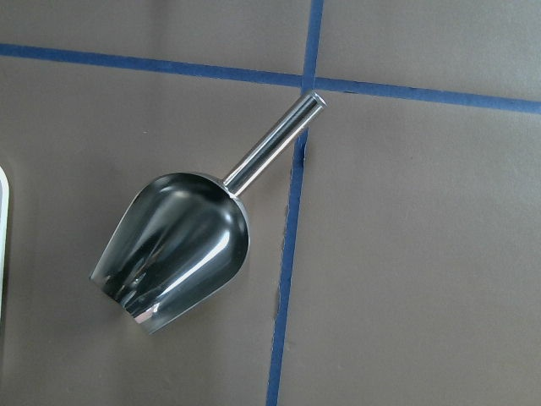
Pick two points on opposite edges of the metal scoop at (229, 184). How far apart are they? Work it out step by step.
Real size ≈ 23.4 cm
Endpoints: (121, 305), (314, 92)
Apparent size = √((314 − 121)² + (305 − 92)²) = 287 px
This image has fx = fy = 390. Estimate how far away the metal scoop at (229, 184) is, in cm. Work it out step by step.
Depth = focal length × real size / apparent size = 390 × 23.4 / 287 = 31.8 cm
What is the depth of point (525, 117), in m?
0.335
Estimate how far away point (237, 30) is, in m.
0.328
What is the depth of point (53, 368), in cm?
34.8
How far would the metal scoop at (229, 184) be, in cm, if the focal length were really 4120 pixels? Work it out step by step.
Depth = focal length × real size / apparent size = 4120 × 23.4 / 287 = 335.9 cm
